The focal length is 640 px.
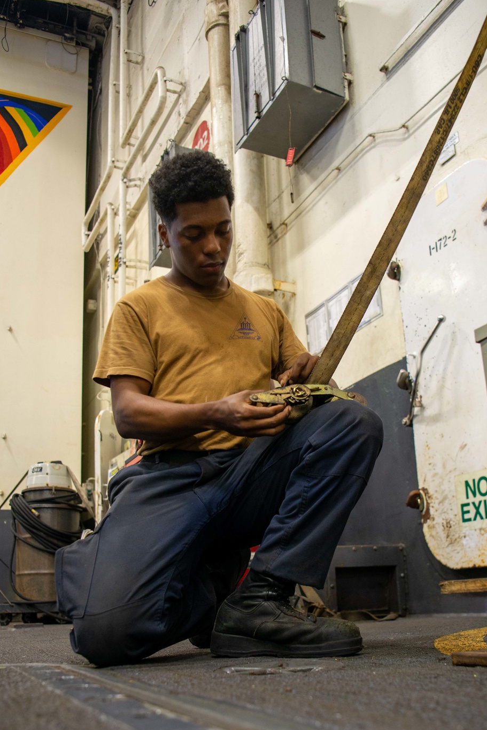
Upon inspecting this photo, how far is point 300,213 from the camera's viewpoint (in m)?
3.30

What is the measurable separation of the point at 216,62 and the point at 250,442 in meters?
3.09

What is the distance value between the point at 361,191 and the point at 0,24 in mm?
5249

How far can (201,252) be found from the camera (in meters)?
1.54

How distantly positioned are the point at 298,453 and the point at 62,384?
4.71 m

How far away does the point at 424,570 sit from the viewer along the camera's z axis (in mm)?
2269

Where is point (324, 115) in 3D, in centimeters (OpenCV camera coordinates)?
(39, -119, 303)

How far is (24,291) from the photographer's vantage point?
19.0 feet

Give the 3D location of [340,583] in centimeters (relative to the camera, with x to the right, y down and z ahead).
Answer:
(37, 84, 244)

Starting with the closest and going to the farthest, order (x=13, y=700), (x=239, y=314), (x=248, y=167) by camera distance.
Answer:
(x=13, y=700)
(x=239, y=314)
(x=248, y=167)

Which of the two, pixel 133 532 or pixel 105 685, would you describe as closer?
pixel 105 685

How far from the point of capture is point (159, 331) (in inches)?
58.2

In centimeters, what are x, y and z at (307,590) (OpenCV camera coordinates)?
(24, 86, 241)

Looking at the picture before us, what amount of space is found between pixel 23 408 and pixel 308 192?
11.1 ft

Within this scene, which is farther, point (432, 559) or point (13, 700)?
point (432, 559)

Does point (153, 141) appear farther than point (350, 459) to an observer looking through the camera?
Yes

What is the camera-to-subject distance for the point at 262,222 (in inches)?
134

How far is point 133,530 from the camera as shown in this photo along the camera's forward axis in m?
1.27

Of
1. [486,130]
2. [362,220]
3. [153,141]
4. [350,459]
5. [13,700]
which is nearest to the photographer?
[13,700]

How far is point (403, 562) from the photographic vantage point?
7.77ft

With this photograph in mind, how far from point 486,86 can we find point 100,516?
3.61 m

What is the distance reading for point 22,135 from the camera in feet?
20.2

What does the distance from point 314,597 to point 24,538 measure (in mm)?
2242
